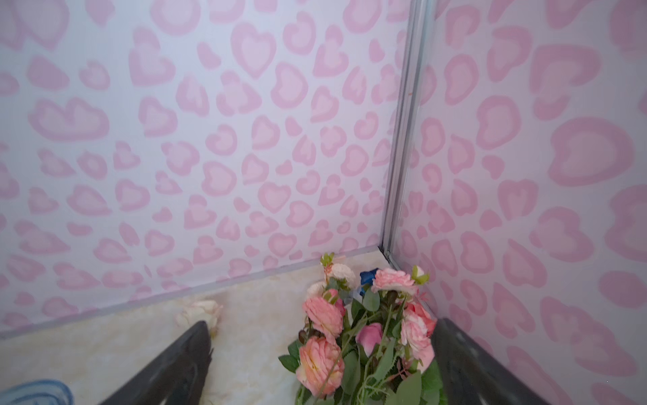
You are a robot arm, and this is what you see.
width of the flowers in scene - 2 inches
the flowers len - 3 inches
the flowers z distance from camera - 14 inches
